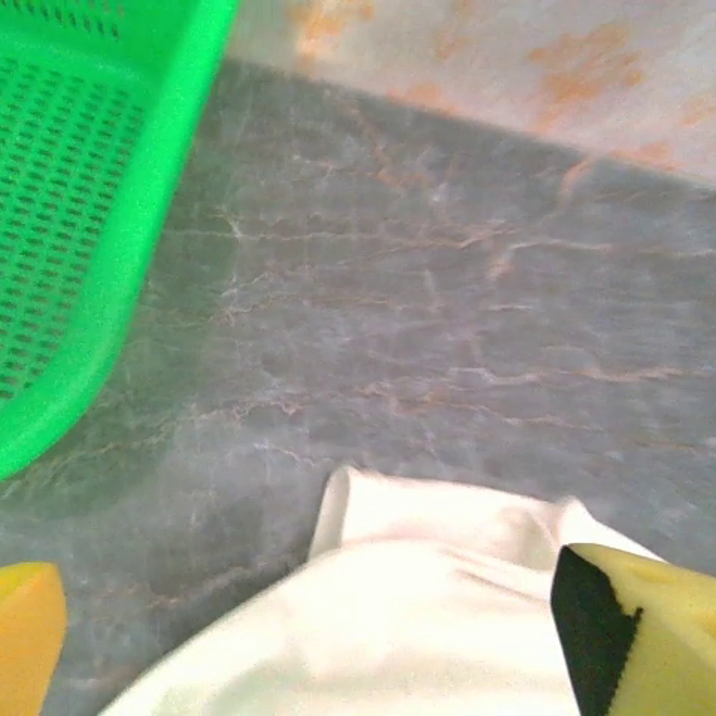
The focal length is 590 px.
If this photo were printed on thin paper, held up to a light and viewed from the back, on which side would the green basket at (9, 134) be: left or right?
(a) left
(b) right
Answer: (b)
If the camera wanted to lean toward the green basket at (9, 134), which way would it lean, right or left?
(a) right
(b) left
Answer: (b)
